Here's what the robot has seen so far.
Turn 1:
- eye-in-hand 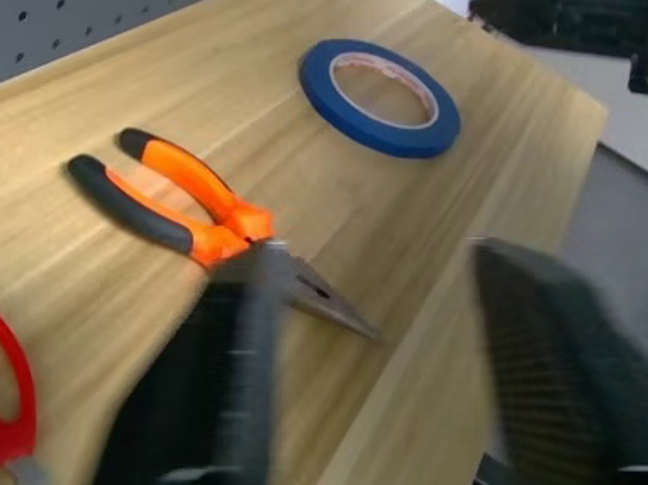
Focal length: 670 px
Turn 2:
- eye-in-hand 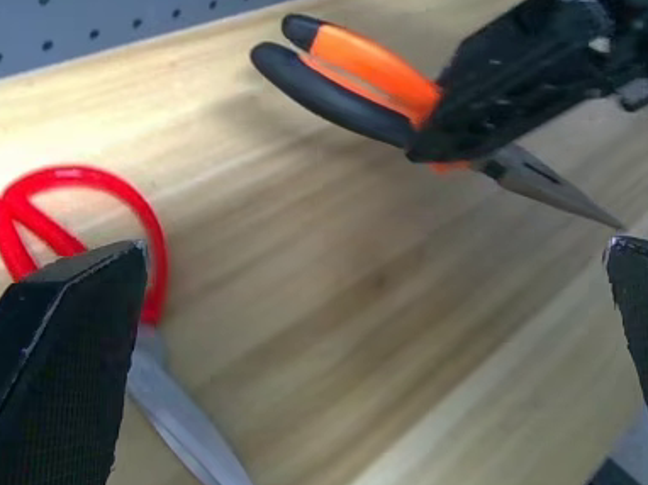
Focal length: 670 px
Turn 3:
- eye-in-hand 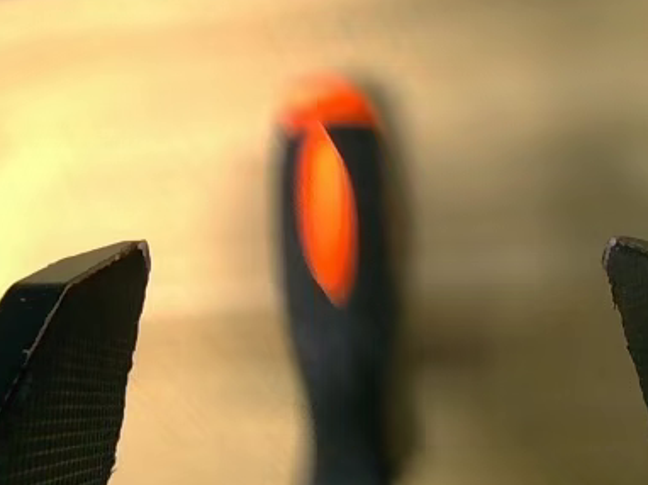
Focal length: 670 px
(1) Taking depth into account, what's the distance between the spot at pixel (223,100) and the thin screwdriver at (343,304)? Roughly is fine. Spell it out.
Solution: Seven centimetres
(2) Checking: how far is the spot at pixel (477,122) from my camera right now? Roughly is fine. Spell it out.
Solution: Sixteen centimetres
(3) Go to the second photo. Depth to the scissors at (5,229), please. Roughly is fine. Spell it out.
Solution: Twenty-four centimetres
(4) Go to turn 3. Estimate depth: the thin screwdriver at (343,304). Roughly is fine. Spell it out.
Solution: Fourteen centimetres
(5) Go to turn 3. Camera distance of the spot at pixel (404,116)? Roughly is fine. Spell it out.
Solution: Sixteen centimetres
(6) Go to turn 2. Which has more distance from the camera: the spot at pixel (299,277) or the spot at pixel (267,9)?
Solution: The spot at pixel (267,9)
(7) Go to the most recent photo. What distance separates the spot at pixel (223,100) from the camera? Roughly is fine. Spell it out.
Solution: Seventeen centimetres
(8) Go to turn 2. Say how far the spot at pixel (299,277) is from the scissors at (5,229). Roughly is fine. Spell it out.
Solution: Eleven centimetres
